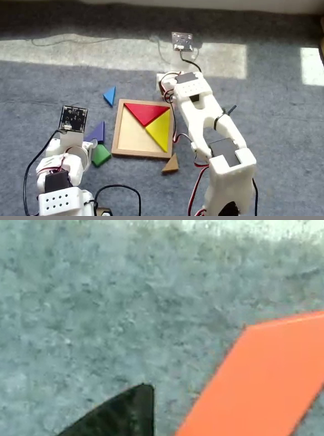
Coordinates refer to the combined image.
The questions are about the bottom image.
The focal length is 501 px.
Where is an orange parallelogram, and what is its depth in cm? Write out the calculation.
Location: (269, 384)
Opposite edges: (223, 360), (305, 415)
Size in pixels = √((305 − 223)² + (415 − 360)²) = 99 px
Actual size ≈ 2.5 cm
Distance = focal length × actual size ÷ size in pixels = 501 × 2.5 ÷ 99 = 12.7 cm
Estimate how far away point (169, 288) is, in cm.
14.7
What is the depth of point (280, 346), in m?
0.133
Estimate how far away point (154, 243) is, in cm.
14.8
